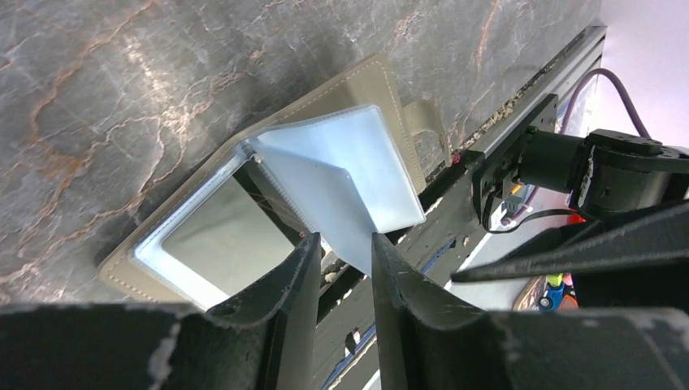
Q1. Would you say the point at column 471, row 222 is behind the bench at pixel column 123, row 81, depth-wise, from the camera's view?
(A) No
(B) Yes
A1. B

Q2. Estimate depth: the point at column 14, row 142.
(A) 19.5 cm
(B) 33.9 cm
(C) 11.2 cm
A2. C

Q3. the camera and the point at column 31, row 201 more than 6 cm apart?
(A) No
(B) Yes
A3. B

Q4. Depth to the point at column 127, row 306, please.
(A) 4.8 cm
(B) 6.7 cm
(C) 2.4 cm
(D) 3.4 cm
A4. D

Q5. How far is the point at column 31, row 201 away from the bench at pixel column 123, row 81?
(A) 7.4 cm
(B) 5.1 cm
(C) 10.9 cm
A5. B

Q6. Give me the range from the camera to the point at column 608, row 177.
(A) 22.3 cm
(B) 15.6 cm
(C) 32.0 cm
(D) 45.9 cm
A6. C

